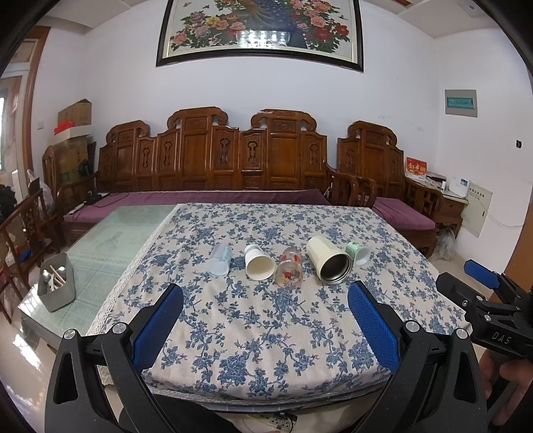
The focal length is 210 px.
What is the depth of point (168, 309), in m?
0.09
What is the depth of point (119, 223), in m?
0.74
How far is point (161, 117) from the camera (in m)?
1.42
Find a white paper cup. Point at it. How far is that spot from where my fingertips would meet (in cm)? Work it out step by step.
Where the fingertips would meet: at (265, 279), depth ≈ 13.1 cm
White paper cup: at (258, 266), depth ≈ 48.4 cm
Forward = object depth - fingertip depth = 48.4 - 13.1 = 35.3 cm
Right of the fingertips ≈ -1.9 cm
Down from the fingertips ≈ 6.2 cm
Straight-line distance = √(forward² + right² + down²) = √(35.3² + (-1.9)² + 6.2²) = 35.9 cm
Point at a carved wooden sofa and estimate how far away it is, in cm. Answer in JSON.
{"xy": [233, 160], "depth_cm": 152.6}
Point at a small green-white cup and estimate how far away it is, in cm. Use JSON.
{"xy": [358, 252], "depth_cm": 54.1}
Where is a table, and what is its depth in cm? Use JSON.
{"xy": [116, 240], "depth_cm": 61.9}
